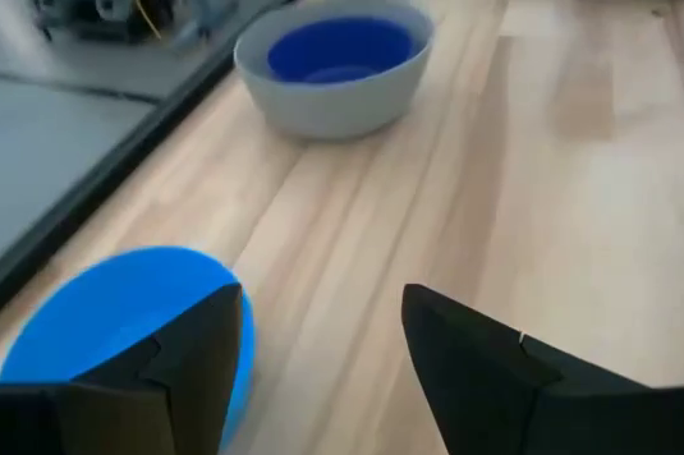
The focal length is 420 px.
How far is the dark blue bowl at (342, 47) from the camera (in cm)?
34.9
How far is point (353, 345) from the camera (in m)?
0.220
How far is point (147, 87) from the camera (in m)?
2.307
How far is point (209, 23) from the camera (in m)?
2.721
